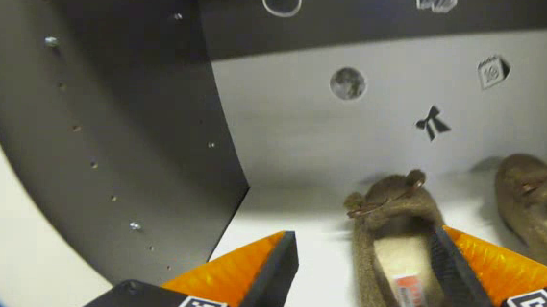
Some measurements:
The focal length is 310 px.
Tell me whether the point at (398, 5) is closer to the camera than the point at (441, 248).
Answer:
No.
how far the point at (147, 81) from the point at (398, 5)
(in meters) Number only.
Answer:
0.272
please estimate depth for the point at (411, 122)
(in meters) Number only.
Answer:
0.344
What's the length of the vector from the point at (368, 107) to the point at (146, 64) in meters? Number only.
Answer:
0.252
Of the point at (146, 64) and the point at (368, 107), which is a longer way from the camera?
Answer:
point at (368, 107)
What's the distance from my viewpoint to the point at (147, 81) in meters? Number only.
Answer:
0.265
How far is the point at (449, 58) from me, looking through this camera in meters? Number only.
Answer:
0.286
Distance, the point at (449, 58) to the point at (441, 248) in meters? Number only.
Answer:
0.267
